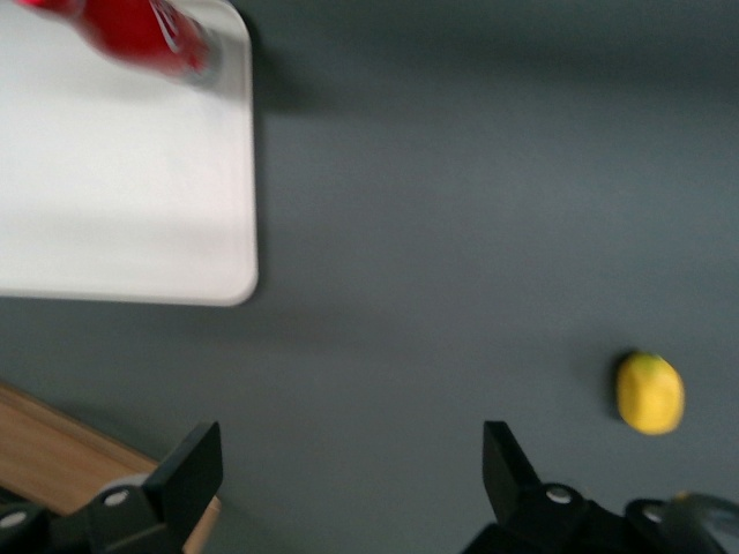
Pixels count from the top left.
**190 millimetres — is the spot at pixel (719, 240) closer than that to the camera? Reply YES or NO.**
NO

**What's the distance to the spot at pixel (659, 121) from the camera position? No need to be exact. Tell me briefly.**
Approximately 394 millimetres.

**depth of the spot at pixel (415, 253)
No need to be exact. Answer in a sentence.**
The camera is 427 millimetres from the spot at pixel (415, 253).

